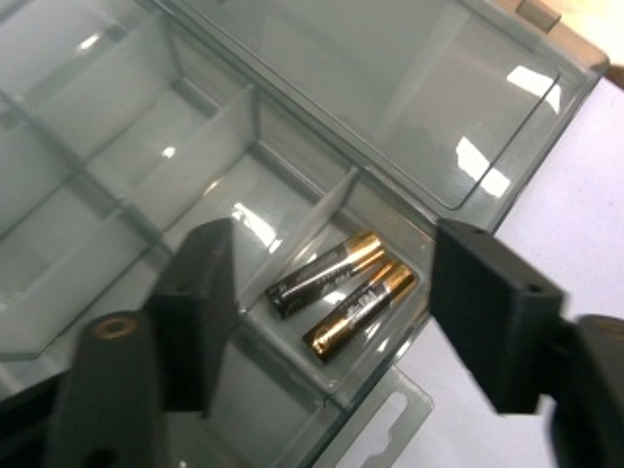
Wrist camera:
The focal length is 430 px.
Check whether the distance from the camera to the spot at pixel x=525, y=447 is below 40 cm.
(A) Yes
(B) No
A
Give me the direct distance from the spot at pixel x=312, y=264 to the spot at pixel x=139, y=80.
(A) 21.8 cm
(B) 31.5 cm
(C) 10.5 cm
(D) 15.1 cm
C
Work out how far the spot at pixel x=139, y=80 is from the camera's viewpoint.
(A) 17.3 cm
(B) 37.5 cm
A
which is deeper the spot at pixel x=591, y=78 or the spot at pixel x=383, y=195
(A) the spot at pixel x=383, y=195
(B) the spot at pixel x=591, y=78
B
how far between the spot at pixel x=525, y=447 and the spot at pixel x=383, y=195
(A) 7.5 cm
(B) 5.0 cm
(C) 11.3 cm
C
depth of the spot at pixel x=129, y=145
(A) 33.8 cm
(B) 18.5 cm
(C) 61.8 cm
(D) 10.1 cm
B
